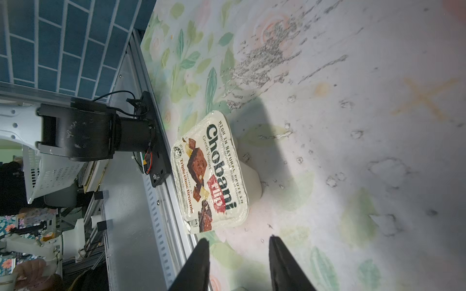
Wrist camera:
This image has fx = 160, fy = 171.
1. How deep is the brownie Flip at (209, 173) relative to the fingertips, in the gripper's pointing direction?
82 mm.
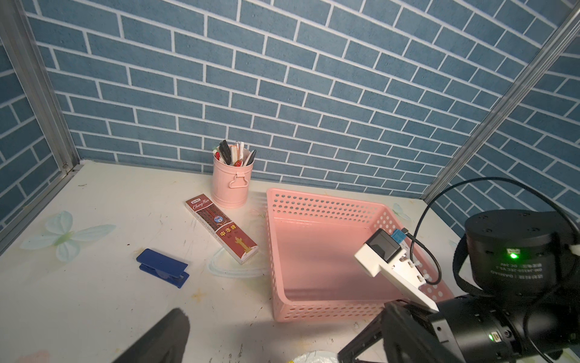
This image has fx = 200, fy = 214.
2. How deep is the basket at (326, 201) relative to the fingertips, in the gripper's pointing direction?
381 mm.
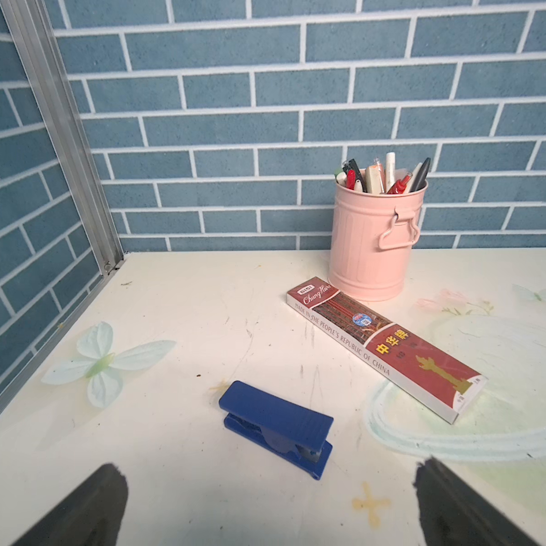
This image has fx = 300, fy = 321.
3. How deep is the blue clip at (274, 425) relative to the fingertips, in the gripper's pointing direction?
83 mm.
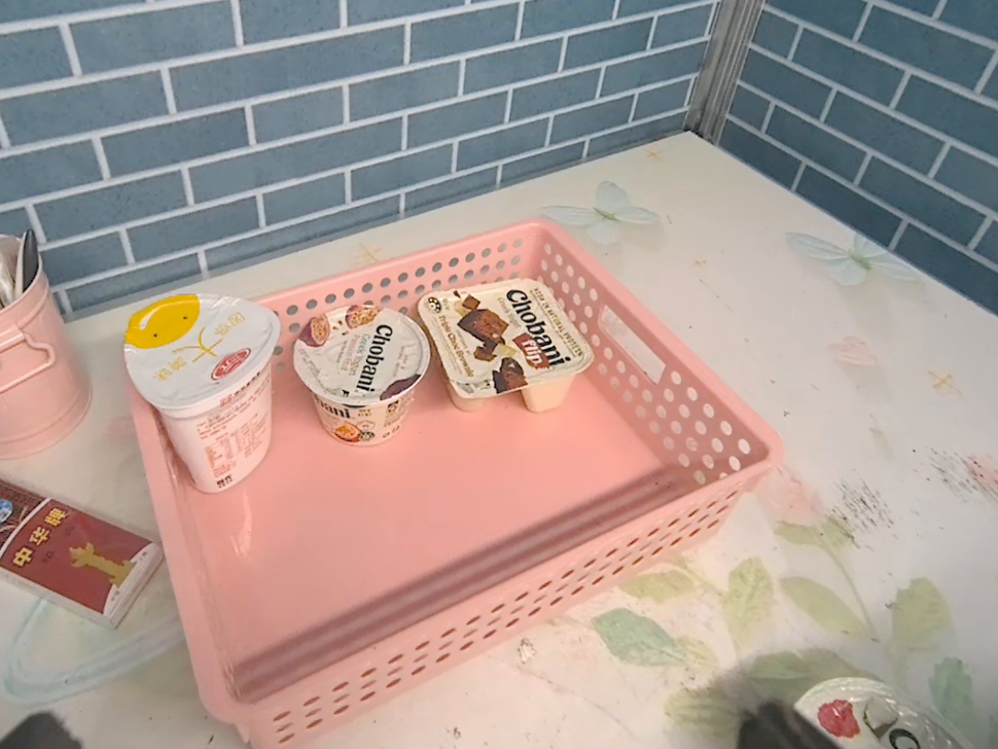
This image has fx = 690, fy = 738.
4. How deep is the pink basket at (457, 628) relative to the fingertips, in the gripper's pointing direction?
186 mm.
